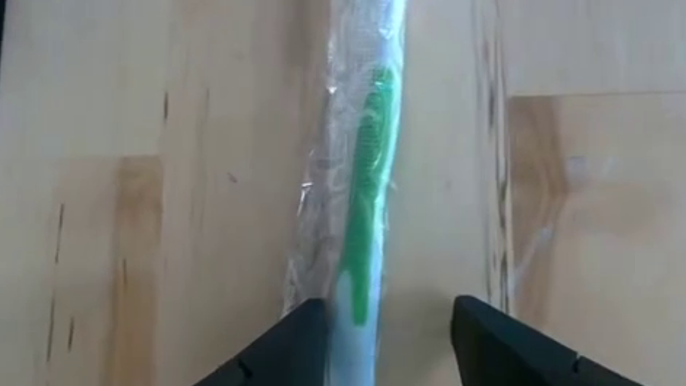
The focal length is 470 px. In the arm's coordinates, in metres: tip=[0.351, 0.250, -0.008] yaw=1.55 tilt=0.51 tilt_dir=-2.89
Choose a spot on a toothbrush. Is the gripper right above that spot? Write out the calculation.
Toothbrush: pixel (366, 190)
Where the gripper would land: (398, 313)
Error right in the image ≈ -0.006 m
Error up in the image ≈ 0.026 m
Image right, in the arm's axes = (cos(yaw), sin(yaw)) = (cos(1.55), sin(1.55)) = (0.021, 1.000)
Image up, in the arm's axes = (-sin(yaw), cos(yaw)) = (-1.000, 0.021)
Move = error right · image right + error up · image up = -0.006 · (0.021, 1.000) + 0.026 · (-1.000, 0.021) = (-0.026, -0.005) m
Goal = tip + move = (0.351, 0.250) + (-0.026, -0.005) = (0.325, 0.245) m
Length of the move = √((-0.026)² + (-0.005)²) = 0.026 m
Lined up (within 0.02 m)? 0.026 ≥ 0.02, so no
